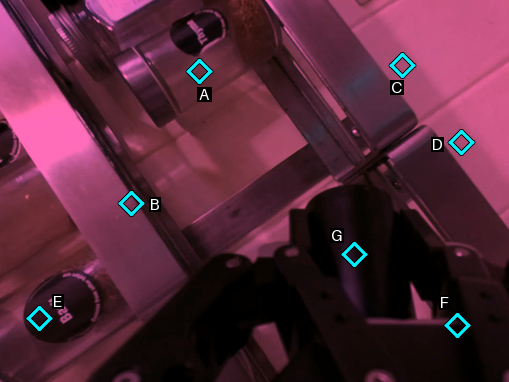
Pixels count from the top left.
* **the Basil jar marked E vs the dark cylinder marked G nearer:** the dark cylinder
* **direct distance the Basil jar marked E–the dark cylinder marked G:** 13.2 centimetres
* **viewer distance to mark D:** 26.0 centimetres
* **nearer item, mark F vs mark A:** mark F
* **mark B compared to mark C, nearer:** mark B
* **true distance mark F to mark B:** 12.7 centimetres
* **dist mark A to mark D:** 18.1 centimetres
